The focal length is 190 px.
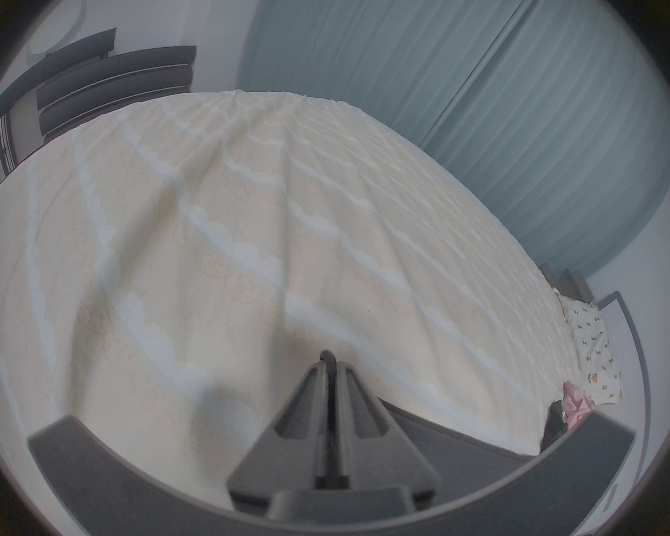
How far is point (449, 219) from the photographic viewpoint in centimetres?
33.3

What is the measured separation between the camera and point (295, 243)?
141 millimetres

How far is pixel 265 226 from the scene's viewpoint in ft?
0.451

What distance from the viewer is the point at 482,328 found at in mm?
189

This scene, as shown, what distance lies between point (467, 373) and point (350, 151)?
368 mm

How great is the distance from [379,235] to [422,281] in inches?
2.54

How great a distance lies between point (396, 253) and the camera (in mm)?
189

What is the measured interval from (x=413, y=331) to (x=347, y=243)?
0.092 metres

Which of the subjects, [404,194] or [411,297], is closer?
[411,297]

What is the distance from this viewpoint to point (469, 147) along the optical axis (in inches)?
33.47

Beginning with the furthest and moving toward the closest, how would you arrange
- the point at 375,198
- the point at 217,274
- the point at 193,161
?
1. the point at 375,198
2. the point at 193,161
3. the point at 217,274

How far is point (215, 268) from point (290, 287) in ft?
0.162

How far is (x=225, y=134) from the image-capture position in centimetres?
18.7

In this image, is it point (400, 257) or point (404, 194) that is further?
point (404, 194)

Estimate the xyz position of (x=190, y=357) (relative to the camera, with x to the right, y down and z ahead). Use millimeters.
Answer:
(-72, 45, 75)

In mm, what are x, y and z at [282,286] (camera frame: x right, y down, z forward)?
(-33, 12, 117)

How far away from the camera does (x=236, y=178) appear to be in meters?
0.155

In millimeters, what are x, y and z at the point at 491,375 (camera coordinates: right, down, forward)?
(172, 118, 153)

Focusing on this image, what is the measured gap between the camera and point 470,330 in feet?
0.580

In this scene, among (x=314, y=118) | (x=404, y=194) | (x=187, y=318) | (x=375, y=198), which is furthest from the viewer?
(x=314, y=118)

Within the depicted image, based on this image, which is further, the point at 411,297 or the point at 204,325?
the point at 411,297

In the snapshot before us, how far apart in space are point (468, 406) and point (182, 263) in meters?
0.248

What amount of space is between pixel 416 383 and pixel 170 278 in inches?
6.92
